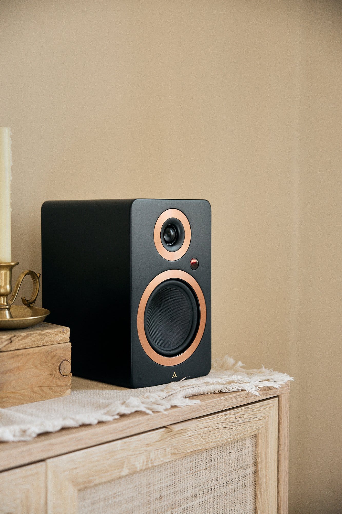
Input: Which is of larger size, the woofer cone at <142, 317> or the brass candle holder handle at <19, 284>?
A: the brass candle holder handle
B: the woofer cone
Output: B
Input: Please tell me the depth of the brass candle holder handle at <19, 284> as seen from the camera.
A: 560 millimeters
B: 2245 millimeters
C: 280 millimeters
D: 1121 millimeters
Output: D
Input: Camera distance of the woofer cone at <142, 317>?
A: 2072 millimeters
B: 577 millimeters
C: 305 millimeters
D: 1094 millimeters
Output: D
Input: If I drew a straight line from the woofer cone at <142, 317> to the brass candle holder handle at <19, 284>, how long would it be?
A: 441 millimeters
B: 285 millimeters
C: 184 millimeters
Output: C
